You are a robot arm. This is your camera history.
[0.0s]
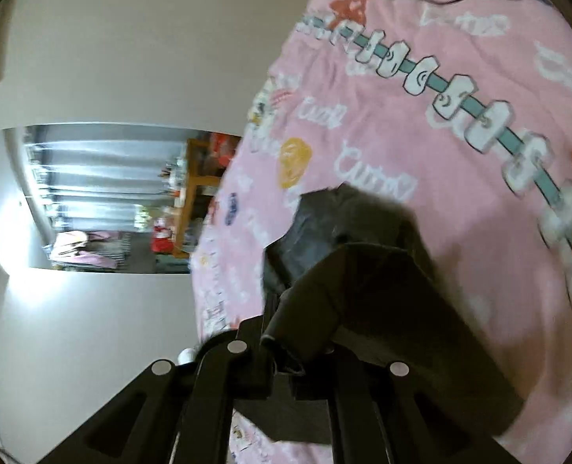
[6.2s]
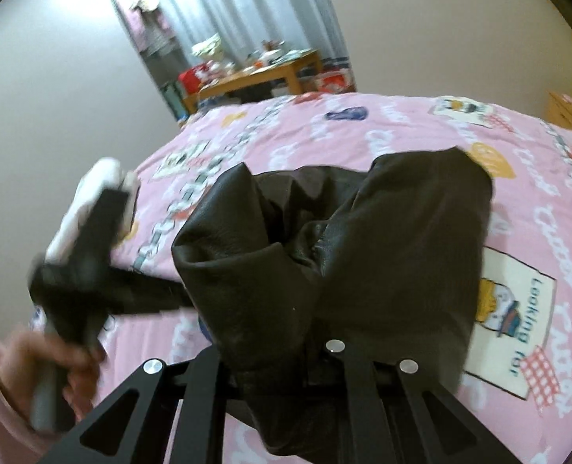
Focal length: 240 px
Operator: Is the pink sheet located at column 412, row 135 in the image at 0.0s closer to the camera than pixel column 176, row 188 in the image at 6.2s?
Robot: Yep
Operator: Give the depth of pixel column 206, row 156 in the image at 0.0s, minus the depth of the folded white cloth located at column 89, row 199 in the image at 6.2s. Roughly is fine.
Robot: 1329 millimeters
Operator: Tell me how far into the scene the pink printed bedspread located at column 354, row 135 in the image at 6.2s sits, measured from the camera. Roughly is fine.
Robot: 462 millimeters
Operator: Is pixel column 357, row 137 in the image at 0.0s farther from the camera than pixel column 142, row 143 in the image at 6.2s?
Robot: Nope
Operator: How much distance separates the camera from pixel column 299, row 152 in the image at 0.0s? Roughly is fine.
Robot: 476 millimeters
